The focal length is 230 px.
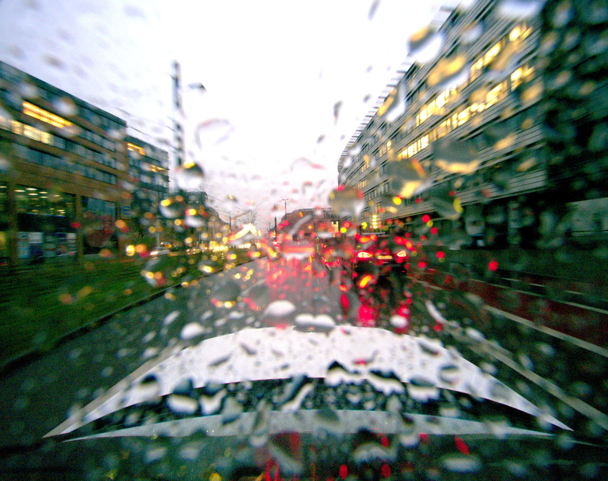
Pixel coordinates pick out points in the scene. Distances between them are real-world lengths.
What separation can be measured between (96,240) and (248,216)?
34486mm

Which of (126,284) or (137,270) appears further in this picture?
(137,270)

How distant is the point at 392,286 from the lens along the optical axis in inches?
289

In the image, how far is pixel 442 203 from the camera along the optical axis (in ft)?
84.3

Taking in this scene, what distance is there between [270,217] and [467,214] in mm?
25971

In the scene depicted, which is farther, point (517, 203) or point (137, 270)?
point (517, 203)

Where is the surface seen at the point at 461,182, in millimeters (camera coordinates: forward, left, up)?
(23162, -15568, 5699)

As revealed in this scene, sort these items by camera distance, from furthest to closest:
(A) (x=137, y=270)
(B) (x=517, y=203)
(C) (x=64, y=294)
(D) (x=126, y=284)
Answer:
(B) (x=517, y=203) → (A) (x=137, y=270) → (D) (x=126, y=284) → (C) (x=64, y=294)

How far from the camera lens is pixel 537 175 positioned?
16561 millimetres

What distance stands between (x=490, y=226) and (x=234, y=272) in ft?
84.1

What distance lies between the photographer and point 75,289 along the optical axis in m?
9.24

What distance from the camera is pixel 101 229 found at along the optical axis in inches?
1609

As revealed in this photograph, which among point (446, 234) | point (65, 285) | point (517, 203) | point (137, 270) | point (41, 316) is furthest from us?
point (446, 234)

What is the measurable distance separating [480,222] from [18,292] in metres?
33.2

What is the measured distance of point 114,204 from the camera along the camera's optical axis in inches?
1729

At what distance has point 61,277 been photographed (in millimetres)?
13726

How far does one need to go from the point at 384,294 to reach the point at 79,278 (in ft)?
53.7

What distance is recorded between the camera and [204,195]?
13.4 meters

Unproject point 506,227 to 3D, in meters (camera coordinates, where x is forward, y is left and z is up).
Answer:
(23.07, -20.14, 1.18)

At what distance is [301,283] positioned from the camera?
831 cm

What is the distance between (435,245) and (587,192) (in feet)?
41.0

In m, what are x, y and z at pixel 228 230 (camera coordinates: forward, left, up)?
(58.17, 20.33, 2.05)

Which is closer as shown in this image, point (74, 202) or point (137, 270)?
point (137, 270)
